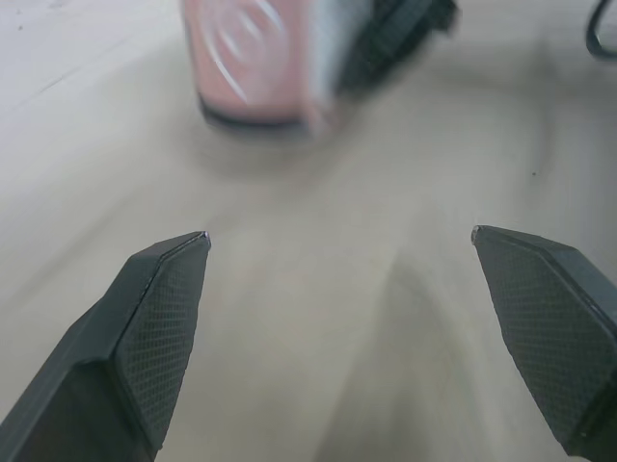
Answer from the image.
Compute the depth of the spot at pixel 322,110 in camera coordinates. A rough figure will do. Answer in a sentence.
Its depth is about 138 millimeters.
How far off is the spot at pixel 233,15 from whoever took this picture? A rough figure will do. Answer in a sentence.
The camera is 125 millimeters from the spot at pixel 233,15.
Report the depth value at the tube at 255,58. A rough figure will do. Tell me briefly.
Maybe 129 millimeters.
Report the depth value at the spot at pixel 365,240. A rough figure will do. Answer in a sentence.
The depth is 152 millimeters.
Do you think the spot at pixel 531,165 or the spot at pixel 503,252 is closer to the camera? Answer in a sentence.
The spot at pixel 503,252 is the nearer one.
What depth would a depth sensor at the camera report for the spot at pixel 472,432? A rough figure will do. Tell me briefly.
About 101 millimeters from the camera.
